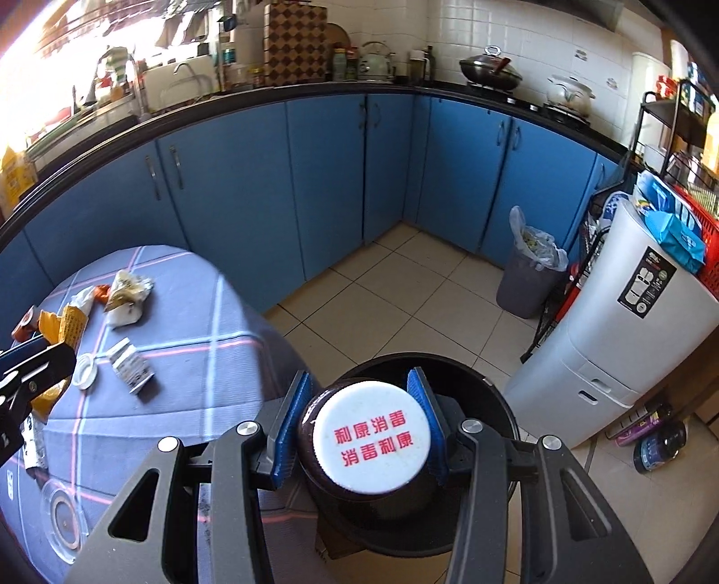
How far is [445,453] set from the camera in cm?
6.9

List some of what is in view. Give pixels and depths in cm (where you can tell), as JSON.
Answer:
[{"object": "white cap", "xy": [373, 436], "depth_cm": 6.3}, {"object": "brown bottle", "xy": [314, 462]}]

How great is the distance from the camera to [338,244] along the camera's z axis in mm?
1144

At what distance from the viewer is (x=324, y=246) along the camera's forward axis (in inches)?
42.82

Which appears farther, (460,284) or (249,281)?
(460,284)

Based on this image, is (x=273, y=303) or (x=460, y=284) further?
(x=460, y=284)

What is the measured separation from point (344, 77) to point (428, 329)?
1.39 metres

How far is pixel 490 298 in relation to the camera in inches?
44.63

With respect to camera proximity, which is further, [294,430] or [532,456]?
[294,430]

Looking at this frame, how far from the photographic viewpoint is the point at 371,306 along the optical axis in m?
1.09

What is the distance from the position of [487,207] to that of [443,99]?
531 mm

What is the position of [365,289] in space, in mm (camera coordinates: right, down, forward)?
(26, -64, 1147)

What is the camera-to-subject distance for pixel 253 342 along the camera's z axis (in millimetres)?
229

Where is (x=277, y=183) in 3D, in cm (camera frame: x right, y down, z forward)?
(-24.6, -36.6, 74.7)

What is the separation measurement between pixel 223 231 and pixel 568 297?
3.335 feet

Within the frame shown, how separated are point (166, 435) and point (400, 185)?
1.36 m

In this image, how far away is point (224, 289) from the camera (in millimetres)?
270

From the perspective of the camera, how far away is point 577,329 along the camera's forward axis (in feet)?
1.60
